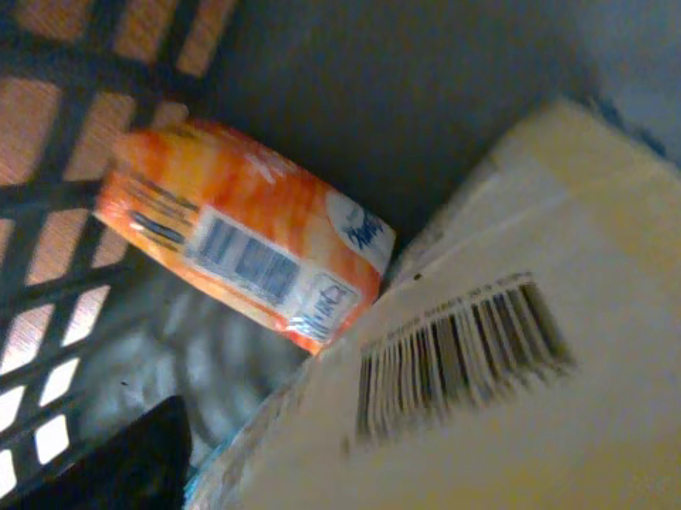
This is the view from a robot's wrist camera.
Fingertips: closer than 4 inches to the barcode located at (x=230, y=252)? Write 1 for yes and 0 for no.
1

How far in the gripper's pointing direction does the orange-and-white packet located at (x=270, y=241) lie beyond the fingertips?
3 centimetres

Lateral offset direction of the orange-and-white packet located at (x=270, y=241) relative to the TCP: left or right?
left

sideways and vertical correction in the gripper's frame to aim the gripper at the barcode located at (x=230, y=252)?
left by 3 centimetres, up by 2 centimetres

